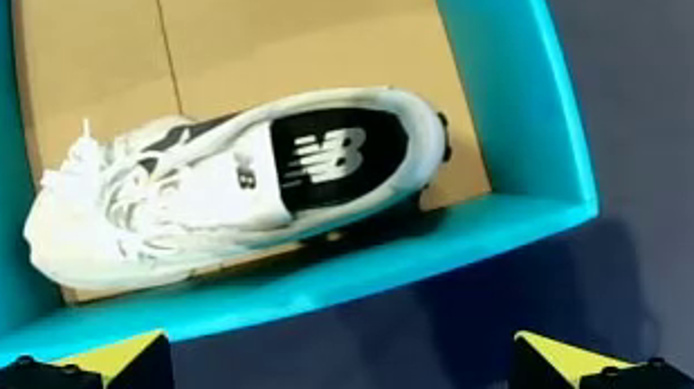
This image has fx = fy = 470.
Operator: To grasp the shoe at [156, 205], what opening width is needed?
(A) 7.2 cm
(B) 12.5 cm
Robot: (A)
